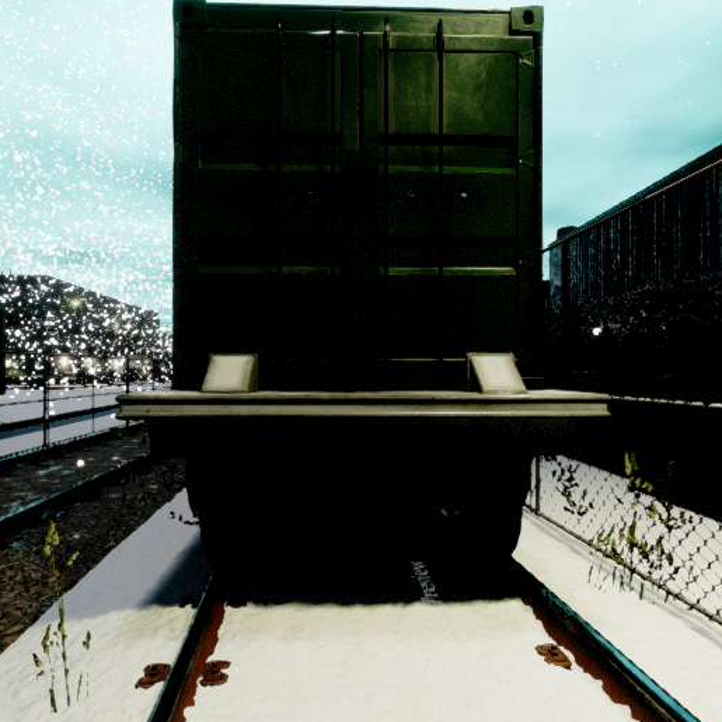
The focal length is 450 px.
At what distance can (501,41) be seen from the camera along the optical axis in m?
3.24

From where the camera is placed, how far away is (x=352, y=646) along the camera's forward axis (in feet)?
8.19

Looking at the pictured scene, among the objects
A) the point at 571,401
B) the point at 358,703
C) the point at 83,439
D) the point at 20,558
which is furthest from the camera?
the point at 83,439

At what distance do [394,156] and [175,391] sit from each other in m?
2.22

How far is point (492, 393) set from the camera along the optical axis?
275cm

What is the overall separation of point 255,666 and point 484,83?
155 inches

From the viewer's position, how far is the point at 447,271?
10.5 ft

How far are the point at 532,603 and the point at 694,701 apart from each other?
91 cm

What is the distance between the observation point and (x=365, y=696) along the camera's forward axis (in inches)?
84.0

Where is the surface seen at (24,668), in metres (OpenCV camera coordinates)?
(-1.84, 1.68, 2.34)

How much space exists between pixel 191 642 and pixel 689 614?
126 inches

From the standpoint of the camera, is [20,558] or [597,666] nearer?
[597,666]

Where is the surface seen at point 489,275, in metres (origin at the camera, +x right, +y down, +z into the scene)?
(0.90, -0.60, 3.20)

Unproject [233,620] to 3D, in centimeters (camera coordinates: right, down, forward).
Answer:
(-79, 160, 270)

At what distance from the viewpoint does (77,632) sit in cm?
263

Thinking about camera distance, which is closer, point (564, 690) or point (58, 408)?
point (564, 690)

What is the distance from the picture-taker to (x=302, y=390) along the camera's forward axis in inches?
121

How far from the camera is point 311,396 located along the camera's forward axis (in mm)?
2605

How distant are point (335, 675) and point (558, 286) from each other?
17.0 meters

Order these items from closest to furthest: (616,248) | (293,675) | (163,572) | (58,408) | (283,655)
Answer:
(293,675) < (283,655) < (163,572) < (616,248) < (58,408)

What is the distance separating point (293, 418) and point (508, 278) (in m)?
1.80

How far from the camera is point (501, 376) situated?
2.85 meters

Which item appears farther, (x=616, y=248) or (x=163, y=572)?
(x=616, y=248)
